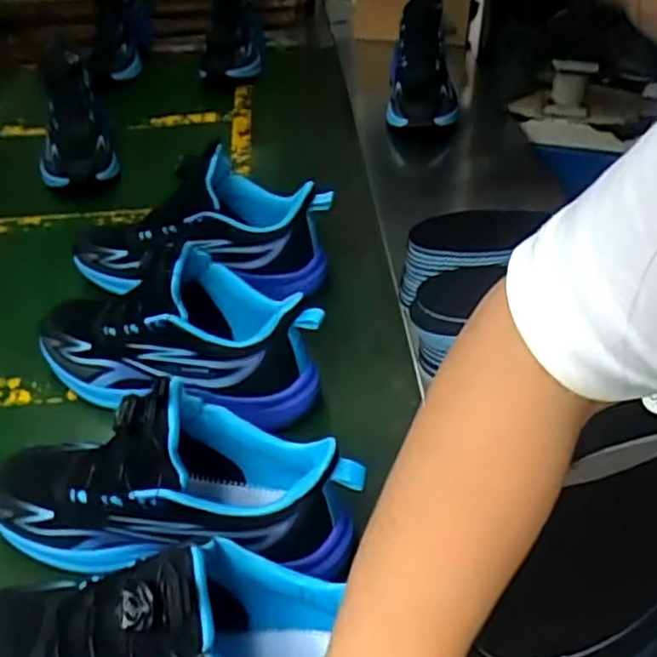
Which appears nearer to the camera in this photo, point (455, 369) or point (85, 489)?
point (455, 369)

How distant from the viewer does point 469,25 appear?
4.302 feet

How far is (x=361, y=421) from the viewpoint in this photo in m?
0.65

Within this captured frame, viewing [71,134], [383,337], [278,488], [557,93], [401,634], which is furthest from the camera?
[557,93]

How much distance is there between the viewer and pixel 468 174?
1.45m

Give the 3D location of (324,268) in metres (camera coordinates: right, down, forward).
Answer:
(-0.004, -0.067, 0.745)

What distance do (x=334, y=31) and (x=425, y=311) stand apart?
50.69 inches

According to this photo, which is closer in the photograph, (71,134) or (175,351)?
(175,351)

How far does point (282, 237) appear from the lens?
69.7cm

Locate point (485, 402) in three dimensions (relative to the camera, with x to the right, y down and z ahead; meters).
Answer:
(0.055, 0.026, 0.237)

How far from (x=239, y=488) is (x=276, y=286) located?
10.23 inches

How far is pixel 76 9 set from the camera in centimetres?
185.7

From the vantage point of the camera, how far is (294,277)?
2.373ft

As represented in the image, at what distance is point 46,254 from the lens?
85.2 centimetres

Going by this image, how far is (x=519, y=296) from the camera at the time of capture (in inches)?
9.26

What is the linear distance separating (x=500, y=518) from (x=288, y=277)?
50.6cm

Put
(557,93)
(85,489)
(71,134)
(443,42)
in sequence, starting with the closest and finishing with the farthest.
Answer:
(85,489), (71,134), (443,42), (557,93)

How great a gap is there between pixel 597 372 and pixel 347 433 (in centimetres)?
43.4

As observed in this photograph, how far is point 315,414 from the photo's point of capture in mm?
642

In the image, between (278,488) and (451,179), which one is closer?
(278,488)

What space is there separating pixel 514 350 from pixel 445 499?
0.06 m

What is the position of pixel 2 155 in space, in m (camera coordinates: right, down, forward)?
(-0.612, -0.326, 1.261)

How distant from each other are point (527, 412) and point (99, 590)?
0.971ft
